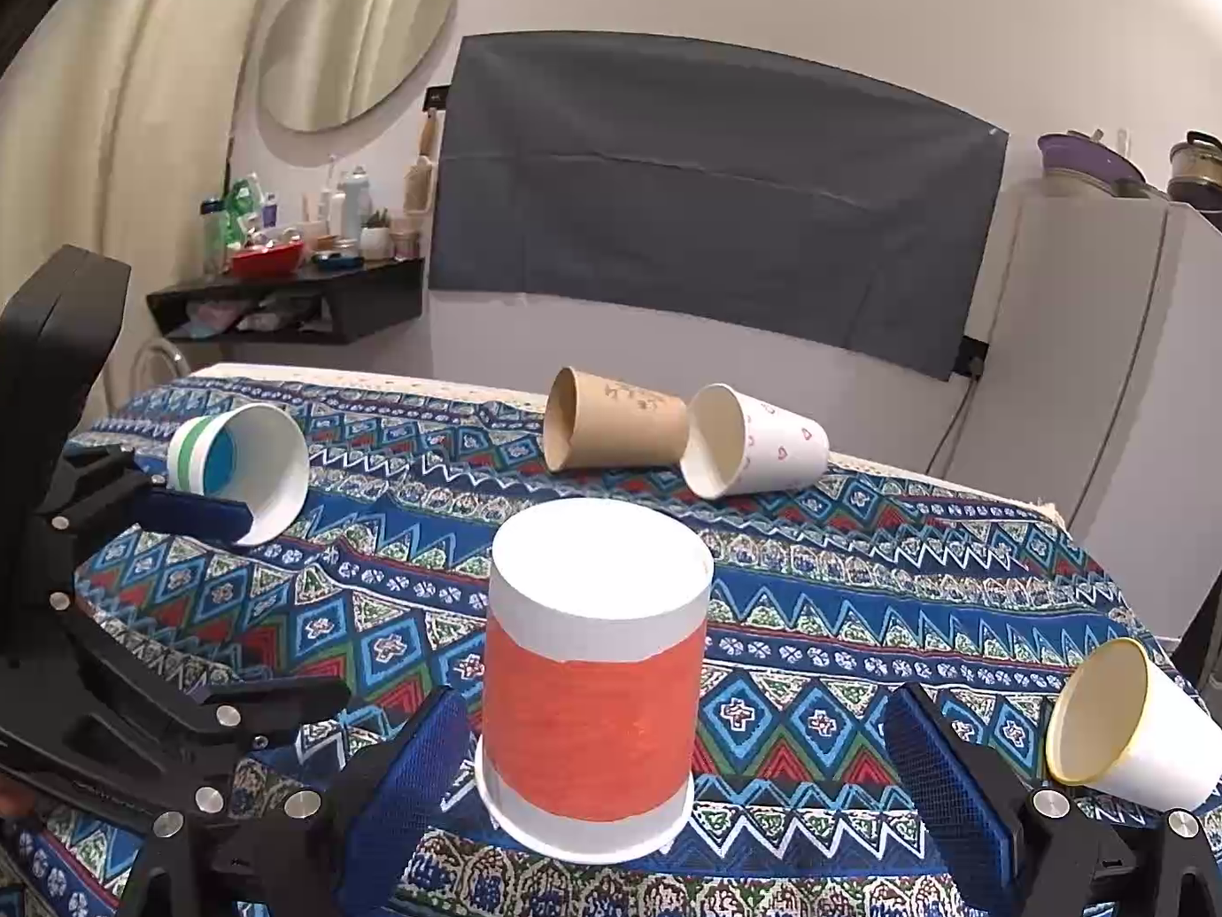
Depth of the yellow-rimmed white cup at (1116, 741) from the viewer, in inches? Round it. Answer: 7 inches
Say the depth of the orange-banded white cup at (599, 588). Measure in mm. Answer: 117 millimeters
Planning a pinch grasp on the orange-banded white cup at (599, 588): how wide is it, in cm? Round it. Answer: 5 centimeters
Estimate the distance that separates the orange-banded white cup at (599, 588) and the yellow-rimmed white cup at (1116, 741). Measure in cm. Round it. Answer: 24 centimeters
